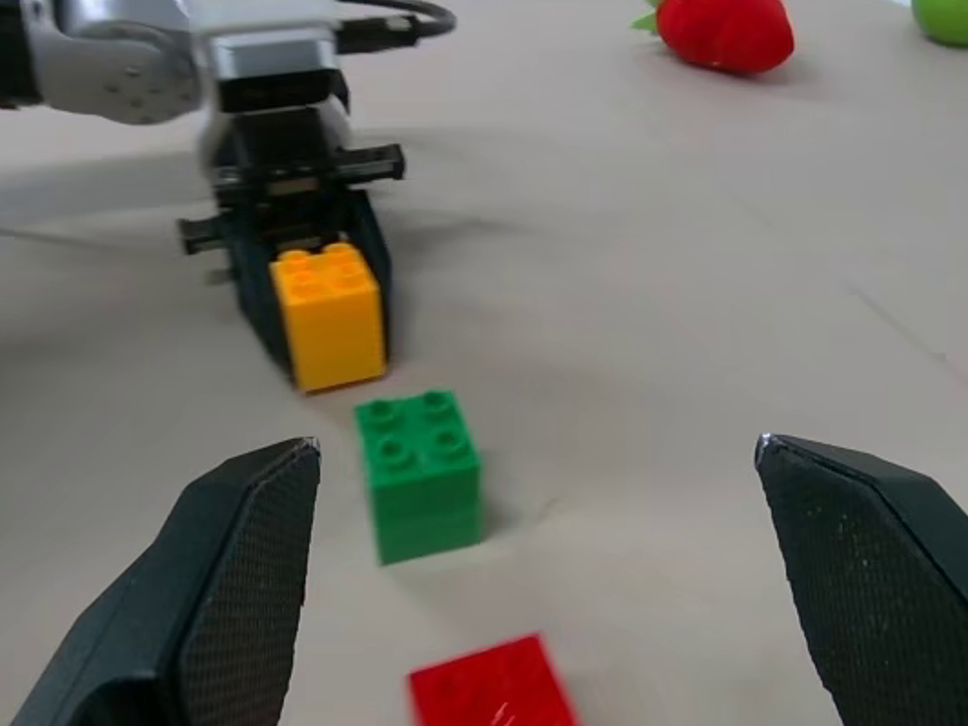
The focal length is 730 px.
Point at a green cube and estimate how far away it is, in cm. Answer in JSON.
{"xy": [421, 459], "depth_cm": 19.3}
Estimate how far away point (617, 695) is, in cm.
17.9
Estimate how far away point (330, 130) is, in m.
0.290
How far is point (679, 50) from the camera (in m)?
0.527
